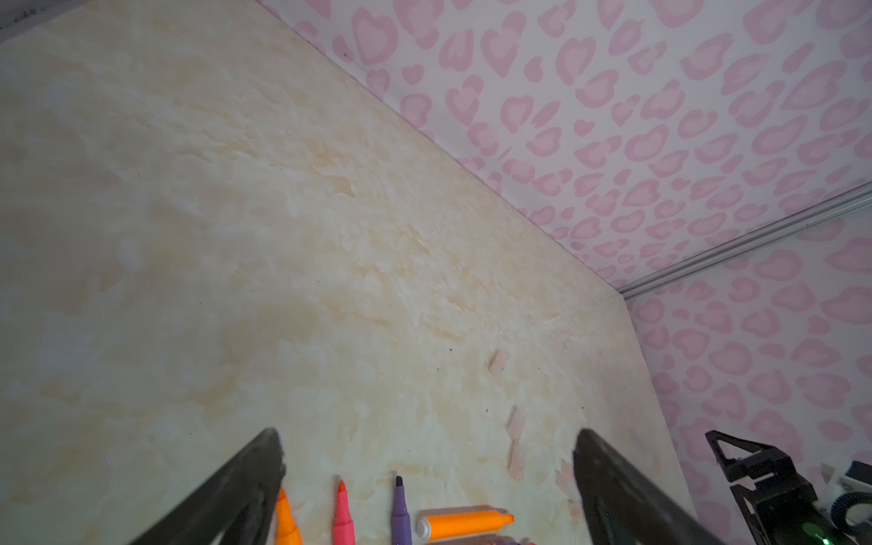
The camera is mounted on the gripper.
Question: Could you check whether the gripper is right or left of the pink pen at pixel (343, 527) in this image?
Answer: right

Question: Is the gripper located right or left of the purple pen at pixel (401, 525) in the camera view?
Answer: right

